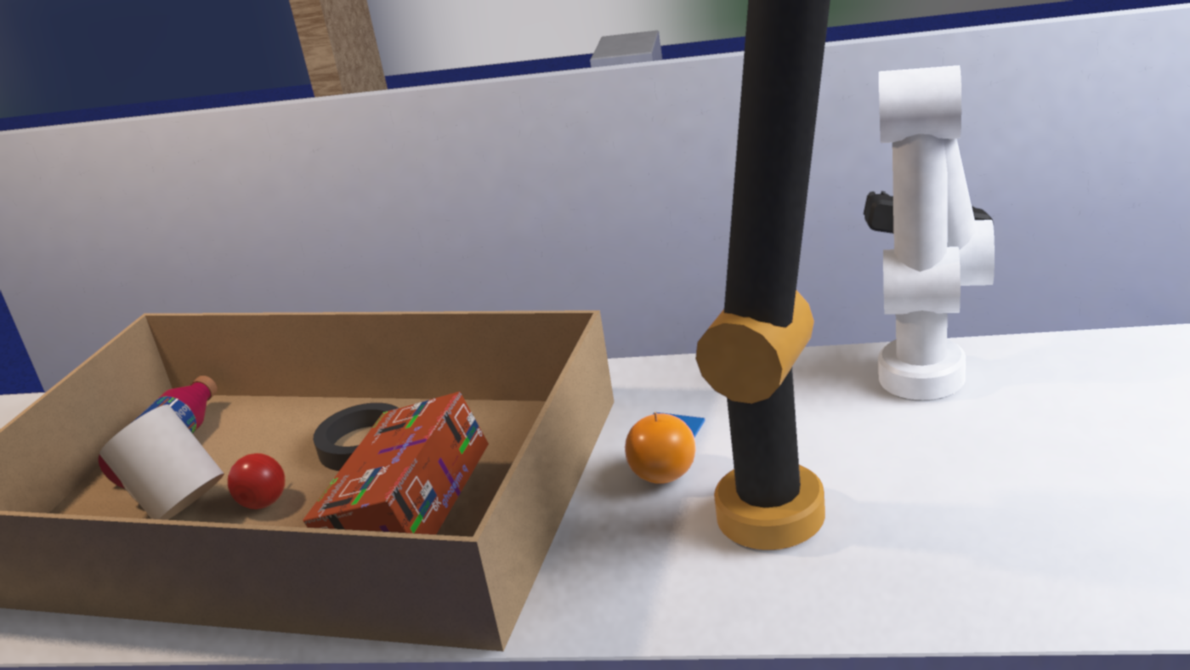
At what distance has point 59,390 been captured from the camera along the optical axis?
4.188 feet

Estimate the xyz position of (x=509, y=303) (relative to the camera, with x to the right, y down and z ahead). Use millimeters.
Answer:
(-132, -49, 1741)

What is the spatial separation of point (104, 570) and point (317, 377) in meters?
0.40

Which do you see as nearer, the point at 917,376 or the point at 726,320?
the point at 726,320

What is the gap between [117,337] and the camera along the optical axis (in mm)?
1368

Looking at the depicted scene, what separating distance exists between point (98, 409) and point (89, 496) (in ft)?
0.37

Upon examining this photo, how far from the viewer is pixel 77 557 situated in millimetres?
1055

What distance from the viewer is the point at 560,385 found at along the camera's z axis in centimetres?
111.7

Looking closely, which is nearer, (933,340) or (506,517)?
(506,517)

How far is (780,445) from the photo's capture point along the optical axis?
1.01 meters

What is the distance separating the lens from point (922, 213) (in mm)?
1135

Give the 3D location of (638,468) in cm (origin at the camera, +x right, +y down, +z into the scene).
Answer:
(4.4, 13.3, 112.6)

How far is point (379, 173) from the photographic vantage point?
1.66 metres

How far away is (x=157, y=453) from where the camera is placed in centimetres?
115.7

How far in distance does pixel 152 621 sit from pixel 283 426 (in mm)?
330

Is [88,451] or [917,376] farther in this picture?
[88,451]

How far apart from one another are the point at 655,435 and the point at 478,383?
296 millimetres
